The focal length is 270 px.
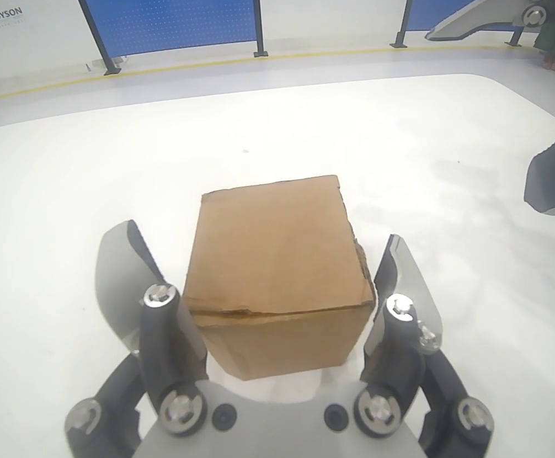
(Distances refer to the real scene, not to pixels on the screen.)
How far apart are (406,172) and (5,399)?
1.299ft

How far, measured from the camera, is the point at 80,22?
2.283m

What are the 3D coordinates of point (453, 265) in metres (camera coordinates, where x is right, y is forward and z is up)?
(0.147, 0.213, -0.030)

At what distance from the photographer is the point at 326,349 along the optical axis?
0.439 ft

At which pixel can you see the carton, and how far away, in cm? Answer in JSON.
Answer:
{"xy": [277, 269], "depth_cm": 11.5}

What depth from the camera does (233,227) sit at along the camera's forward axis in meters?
0.131

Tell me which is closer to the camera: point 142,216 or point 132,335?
point 132,335

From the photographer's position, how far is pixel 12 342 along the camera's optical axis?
18.5 cm

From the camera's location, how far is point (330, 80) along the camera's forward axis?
216.3cm

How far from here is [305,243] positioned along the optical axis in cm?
12.1

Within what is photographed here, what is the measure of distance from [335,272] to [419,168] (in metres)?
0.250

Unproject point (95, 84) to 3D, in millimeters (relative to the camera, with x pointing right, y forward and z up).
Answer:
(-1745, 2490, 1383)

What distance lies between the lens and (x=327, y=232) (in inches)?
4.96

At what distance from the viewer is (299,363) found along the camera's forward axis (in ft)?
0.481

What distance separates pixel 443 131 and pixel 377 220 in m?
0.205

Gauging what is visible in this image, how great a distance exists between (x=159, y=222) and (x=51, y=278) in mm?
102

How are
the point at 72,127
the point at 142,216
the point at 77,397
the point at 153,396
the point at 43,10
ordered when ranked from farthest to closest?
the point at 43,10, the point at 72,127, the point at 142,216, the point at 77,397, the point at 153,396

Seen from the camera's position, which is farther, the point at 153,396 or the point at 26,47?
the point at 26,47
